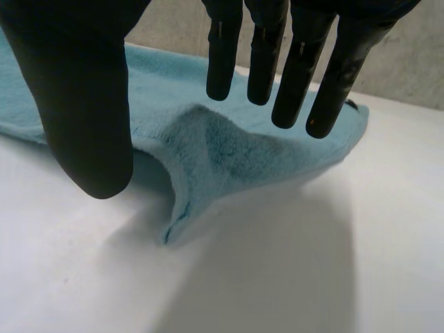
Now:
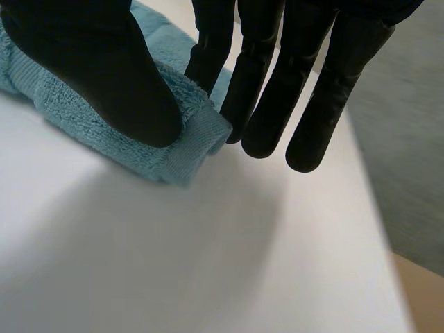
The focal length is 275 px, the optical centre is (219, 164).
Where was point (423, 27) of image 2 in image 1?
out of view
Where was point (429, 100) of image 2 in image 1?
out of view
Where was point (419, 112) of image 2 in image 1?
out of view
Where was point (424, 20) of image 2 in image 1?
out of view
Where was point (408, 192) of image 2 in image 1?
out of view
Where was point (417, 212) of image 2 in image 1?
out of view
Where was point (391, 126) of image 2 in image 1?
out of view
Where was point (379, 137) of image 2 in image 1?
out of view
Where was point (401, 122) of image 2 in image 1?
out of view
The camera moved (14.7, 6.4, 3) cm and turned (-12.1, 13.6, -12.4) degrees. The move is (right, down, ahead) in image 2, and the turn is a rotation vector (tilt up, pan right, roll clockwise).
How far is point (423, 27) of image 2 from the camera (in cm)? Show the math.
In image 1: out of view, so can't triangulate
Depth ≈ 49.9 cm
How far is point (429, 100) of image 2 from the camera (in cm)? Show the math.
In image 1: out of view, so can't triangulate
Depth ≈ 55.3 cm
